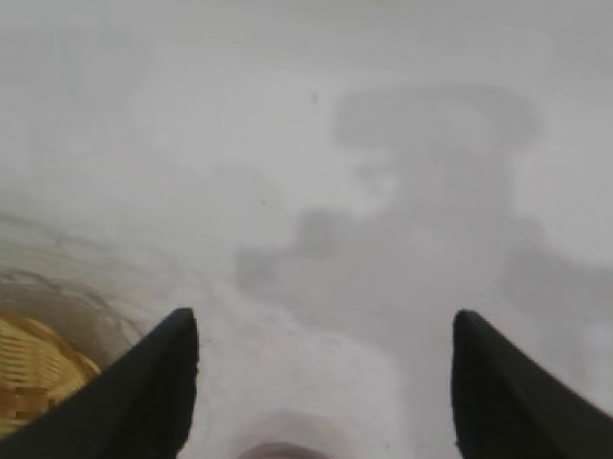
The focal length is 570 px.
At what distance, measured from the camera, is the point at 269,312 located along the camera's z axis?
0.913 ft

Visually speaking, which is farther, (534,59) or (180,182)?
(180,182)

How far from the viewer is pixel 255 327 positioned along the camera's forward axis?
0.919 ft

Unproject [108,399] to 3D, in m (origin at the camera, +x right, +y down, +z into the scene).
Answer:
(-0.029, 0.025, 0.087)

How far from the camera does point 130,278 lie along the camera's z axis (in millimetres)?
293

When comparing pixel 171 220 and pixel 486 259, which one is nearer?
pixel 486 259

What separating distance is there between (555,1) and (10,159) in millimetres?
278

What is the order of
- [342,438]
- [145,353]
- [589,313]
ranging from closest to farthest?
1. [145,353]
2. [589,313]
3. [342,438]

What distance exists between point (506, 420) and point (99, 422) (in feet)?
0.200

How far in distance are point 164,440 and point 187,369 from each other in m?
0.015

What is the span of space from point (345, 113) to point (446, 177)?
0.183ft

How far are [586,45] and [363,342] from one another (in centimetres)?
16.6

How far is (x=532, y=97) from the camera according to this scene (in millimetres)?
247

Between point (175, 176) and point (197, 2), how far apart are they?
86 millimetres

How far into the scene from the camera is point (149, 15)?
0.285 m

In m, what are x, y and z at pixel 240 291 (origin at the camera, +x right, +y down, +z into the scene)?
(-0.032, 0.030, 0.281)

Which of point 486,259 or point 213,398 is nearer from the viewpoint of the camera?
point 486,259

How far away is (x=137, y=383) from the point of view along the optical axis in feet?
0.299

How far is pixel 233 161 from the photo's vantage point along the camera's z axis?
10.99 inches

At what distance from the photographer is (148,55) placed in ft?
0.940

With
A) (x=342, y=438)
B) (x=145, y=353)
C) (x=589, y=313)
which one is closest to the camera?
(x=145, y=353)

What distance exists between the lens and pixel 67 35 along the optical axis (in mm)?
296

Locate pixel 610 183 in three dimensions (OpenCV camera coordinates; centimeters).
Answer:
(13.0, -2.0, 24.2)
